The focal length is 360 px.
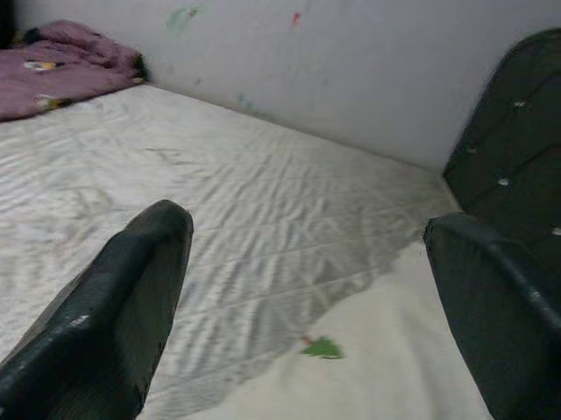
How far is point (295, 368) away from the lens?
38.1 centimetres

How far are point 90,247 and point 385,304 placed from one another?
0.50 meters

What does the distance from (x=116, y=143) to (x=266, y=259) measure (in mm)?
560

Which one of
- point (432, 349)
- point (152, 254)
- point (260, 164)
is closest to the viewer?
point (152, 254)

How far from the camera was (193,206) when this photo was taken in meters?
0.80

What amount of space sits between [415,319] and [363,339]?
72mm

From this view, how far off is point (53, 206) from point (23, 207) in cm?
4.7

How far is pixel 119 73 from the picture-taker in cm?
137.3

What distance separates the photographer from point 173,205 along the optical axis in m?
0.10

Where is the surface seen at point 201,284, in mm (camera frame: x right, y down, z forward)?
(-136, 133, 609)

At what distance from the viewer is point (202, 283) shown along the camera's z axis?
61.2 cm

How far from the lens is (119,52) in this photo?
1.37m

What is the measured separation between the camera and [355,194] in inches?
42.08

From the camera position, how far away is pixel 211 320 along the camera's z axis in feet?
1.82

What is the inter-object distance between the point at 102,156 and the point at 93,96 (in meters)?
0.44

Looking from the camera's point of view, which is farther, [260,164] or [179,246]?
[260,164]

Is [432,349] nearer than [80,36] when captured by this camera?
Yes

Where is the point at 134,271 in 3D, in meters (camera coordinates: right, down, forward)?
(-0.027, 0.012, 0.065)

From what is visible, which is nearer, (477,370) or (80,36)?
(477,370)

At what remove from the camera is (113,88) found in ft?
4.25

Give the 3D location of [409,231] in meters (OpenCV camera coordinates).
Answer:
(0.342, 0.065, 0.955)

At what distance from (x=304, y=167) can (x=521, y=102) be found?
631 mm

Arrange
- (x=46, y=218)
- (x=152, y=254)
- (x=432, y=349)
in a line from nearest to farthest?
1. (x=152, y=254)
2. (x=432, y=349)
3. (x=46, y=218)
